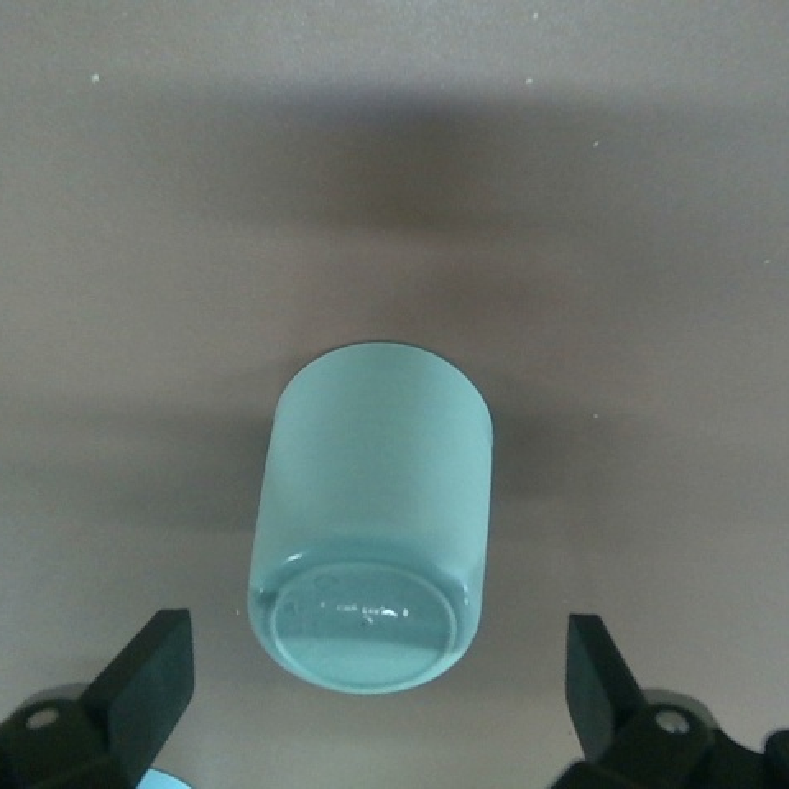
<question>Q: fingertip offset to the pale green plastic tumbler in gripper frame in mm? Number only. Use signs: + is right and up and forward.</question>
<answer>(-3, 25, -22)</answer>
